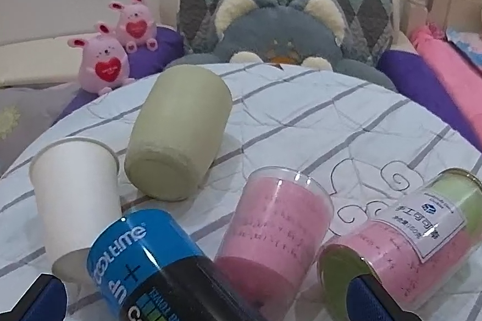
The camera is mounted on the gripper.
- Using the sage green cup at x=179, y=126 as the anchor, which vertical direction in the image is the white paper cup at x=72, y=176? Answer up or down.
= down
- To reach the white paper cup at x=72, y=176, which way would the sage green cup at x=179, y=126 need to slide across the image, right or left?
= left
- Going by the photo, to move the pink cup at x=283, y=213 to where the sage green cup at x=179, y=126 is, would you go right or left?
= left
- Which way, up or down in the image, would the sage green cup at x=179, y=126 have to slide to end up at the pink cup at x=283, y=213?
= down
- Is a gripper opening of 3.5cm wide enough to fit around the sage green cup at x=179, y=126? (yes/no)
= No
